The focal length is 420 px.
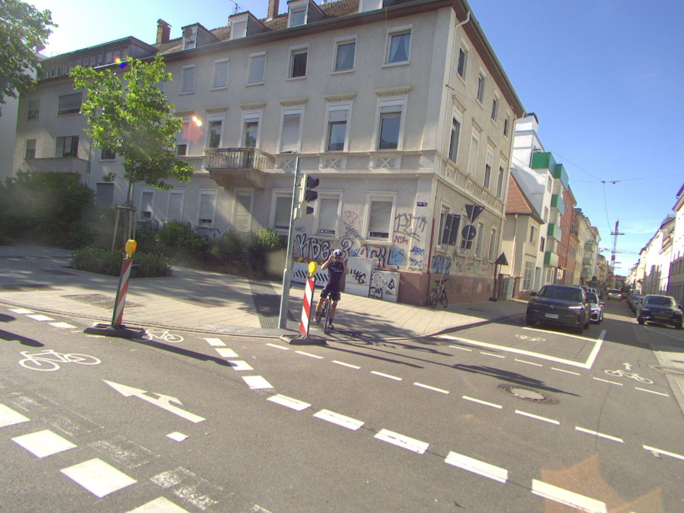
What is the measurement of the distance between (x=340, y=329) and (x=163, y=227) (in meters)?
18.5

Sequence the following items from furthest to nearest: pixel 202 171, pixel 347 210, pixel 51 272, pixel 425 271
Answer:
pixel 202 171 → pixel 347 210 → pixel 425 271 → pixel 51 272

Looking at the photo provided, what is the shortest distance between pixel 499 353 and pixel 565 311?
22.2 ft

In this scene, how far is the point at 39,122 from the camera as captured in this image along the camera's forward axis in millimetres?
31978

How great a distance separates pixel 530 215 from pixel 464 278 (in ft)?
52.5

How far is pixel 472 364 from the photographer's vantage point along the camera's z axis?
7849 mm

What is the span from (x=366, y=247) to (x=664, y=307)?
730 inches

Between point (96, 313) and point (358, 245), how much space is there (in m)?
11.8

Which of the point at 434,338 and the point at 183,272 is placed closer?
the point at 434,338

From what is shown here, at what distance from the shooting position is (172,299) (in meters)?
10.8

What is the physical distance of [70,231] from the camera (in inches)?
923

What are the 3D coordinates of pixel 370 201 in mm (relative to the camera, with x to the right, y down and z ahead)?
(1189, -2266, 18221)

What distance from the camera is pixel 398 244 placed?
17.5 meters

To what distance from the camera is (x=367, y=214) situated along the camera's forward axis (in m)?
18.2

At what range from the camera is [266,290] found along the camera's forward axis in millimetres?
15255

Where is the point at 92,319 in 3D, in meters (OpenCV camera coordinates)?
(-4.53, 1.10, 7.49)

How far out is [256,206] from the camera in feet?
69.5

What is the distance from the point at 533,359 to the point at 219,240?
1518 centimetres

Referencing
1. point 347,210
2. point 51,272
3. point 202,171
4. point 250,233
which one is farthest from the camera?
point 202,171

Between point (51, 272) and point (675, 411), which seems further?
point (51, 272)

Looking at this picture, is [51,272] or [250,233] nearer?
[51,272]

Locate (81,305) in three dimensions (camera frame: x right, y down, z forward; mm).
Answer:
(-5336, 959, 8442)

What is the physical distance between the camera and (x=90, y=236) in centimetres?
2189
